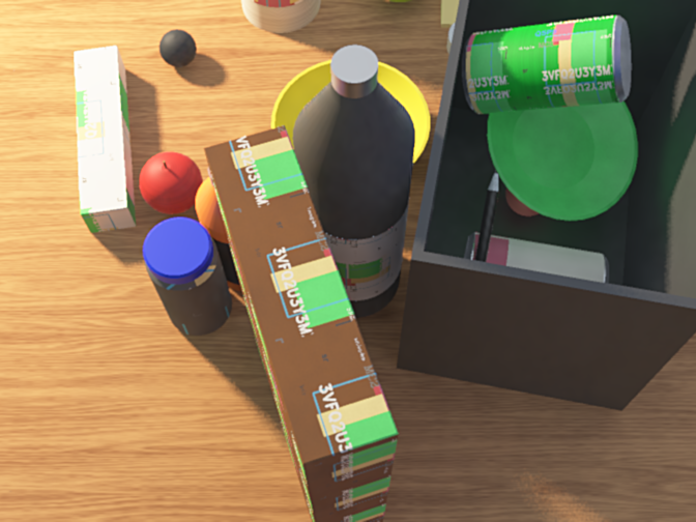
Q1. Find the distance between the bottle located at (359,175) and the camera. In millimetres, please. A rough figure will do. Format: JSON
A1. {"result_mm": 601}

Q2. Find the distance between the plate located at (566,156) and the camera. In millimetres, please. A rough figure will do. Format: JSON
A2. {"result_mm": 787}

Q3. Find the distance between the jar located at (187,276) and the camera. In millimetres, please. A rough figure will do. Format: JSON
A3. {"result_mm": 698}

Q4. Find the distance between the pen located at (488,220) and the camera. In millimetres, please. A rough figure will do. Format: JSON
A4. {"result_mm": 749}

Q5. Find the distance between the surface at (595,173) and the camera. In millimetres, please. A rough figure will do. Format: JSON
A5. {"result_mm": 789}

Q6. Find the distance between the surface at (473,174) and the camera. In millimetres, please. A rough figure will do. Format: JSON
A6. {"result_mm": 880}

